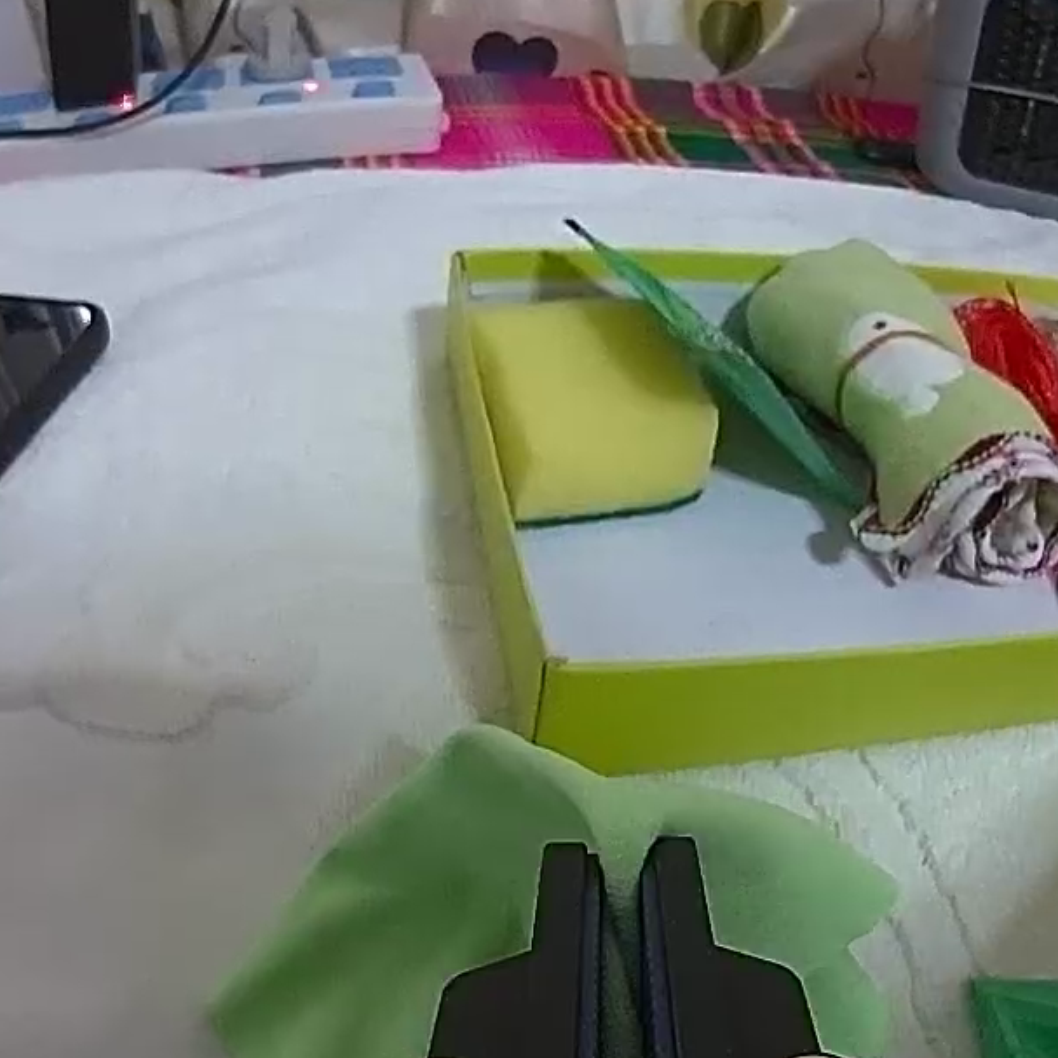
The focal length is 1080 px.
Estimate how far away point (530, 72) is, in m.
0.518
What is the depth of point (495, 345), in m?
0.252
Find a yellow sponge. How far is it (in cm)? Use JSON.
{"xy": [603, 413], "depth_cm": 23.9}
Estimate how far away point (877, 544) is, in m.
0.232
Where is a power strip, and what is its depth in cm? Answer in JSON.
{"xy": [370, 98], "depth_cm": 41.5}
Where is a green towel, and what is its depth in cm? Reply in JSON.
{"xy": [797, 886], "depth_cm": 12.5}
